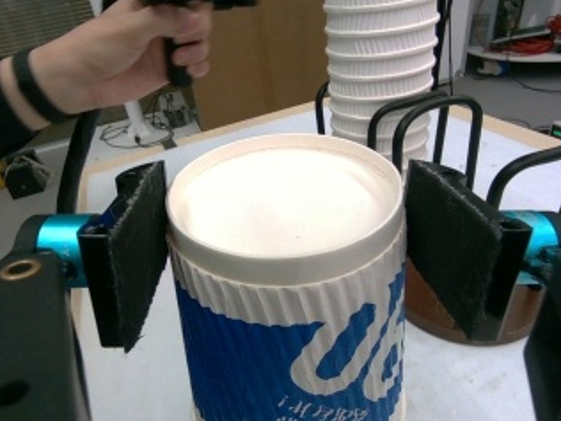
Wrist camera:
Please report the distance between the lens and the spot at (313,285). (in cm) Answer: 7.8 centimetres
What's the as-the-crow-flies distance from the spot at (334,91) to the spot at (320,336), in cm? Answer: 24.8 centimetres
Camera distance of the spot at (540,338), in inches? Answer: 2.9 inches
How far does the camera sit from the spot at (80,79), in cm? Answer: 30.2 centimetres
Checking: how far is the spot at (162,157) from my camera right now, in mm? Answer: 569 millimetres
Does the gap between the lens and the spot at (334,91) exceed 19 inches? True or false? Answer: false
